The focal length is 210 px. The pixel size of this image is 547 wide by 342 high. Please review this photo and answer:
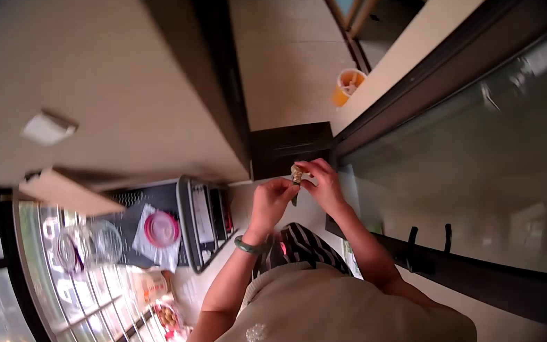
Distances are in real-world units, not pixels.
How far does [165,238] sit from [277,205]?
0.494 meters

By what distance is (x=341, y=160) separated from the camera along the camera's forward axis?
1504mm

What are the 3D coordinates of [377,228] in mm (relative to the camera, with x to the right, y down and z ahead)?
(693, 380, 1264)

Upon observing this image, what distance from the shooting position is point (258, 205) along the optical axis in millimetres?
390

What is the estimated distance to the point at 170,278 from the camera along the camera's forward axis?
132.4 cm

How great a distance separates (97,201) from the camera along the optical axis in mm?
644

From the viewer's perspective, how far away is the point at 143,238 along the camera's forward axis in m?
0.657

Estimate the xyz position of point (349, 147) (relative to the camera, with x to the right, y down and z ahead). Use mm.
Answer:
(447, -142, 1208)

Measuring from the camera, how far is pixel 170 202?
2.201 feet

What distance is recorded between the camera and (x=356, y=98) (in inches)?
43.03

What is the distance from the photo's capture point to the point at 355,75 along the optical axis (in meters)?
1.324

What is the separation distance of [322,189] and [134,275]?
49.94 inches

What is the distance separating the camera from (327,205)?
1.453ft

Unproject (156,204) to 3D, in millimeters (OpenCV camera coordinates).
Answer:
(-417, 119, 674)
